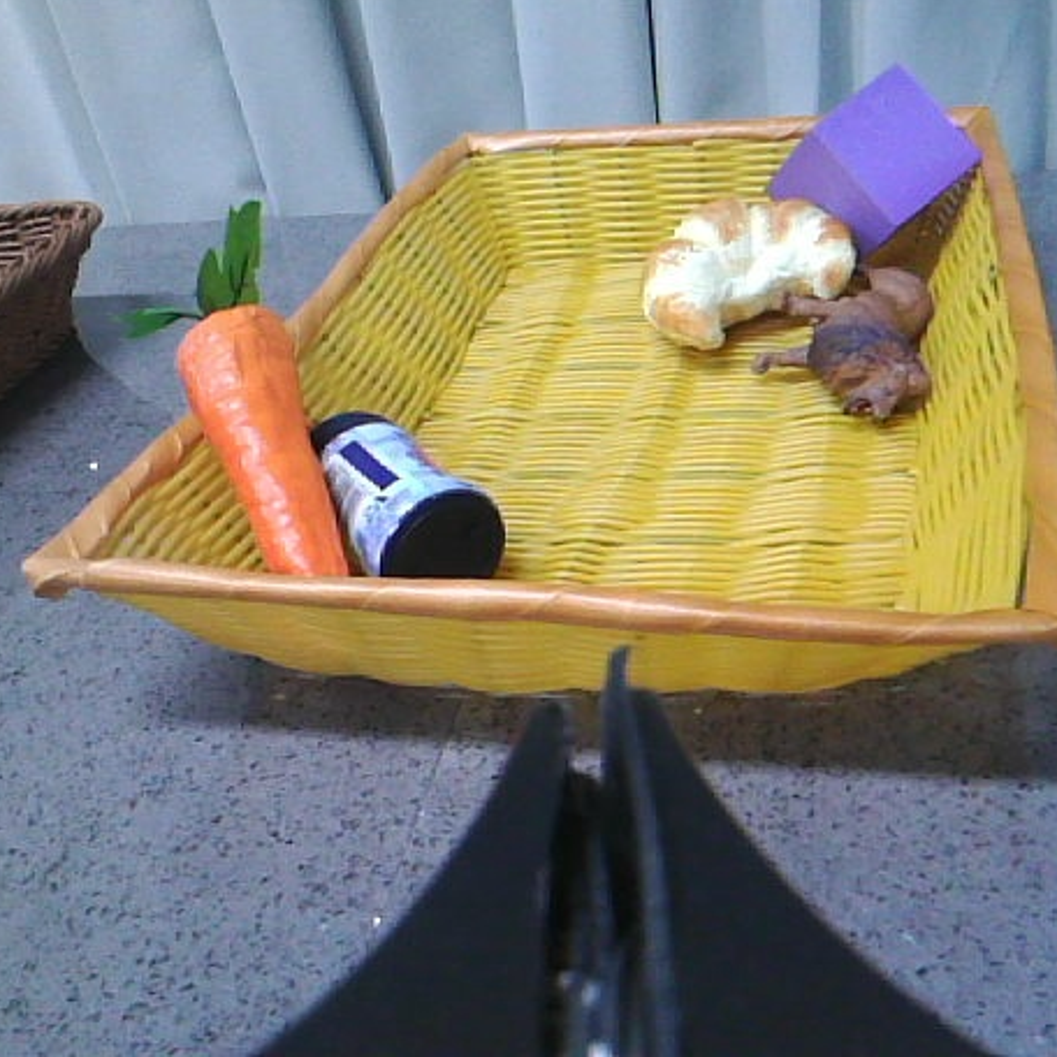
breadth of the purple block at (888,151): 7 centimeters
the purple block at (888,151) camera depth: 51 centimeters
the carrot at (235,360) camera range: 39 centimeters
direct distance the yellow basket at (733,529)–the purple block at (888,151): 21 centimeters
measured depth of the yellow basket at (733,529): 41 centimeters
